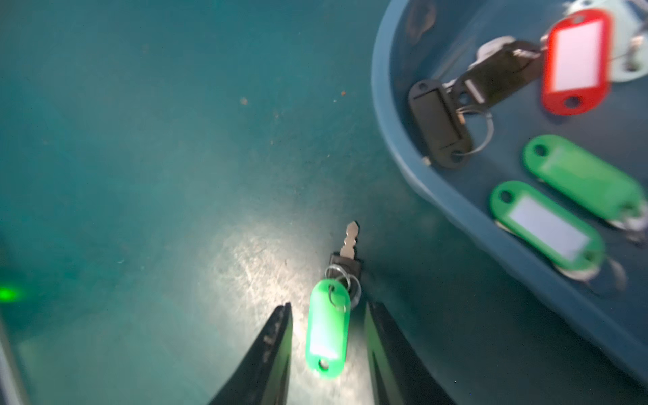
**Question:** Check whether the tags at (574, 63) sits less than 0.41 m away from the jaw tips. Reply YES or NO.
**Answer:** YES

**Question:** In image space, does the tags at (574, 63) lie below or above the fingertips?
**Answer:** above

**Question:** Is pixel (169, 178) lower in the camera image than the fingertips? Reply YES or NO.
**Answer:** NO

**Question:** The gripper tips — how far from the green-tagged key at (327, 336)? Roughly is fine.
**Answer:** around 2 cm

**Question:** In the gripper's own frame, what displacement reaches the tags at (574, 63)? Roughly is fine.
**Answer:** 12 cm to the right; 9 cm up; 7 cm forward

